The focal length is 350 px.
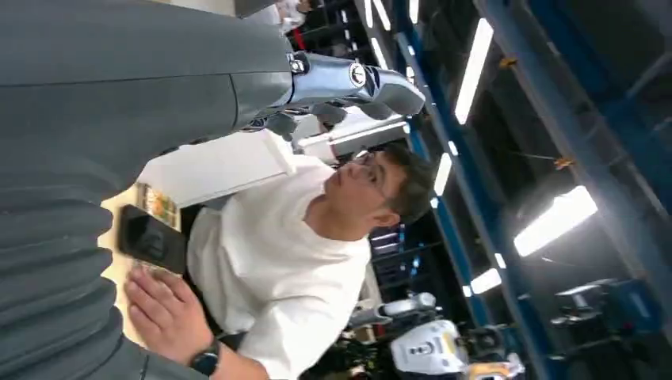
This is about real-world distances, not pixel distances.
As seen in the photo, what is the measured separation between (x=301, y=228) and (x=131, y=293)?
354 millimetres

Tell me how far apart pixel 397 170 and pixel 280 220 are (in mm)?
282

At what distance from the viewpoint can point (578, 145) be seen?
221.0cm

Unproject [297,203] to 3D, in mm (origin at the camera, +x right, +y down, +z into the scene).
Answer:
(-86, 27, 788)

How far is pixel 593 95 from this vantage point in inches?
75.75

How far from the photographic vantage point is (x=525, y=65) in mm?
2438

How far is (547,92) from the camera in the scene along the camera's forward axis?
2358 mm

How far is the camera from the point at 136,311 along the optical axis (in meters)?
0.49

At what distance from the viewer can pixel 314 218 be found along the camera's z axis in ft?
2.51

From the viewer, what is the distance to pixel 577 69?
1988 millimetres

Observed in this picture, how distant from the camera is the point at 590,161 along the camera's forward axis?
2162 mm

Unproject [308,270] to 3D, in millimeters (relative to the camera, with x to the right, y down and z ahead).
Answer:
(-57, 167, 734)

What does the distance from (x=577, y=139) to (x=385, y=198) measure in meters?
2.14

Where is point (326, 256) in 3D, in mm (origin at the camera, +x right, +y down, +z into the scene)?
(-20, 138, 742)

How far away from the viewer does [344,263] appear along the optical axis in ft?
2.47

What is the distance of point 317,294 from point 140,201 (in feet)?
1.24

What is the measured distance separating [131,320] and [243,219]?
341mm
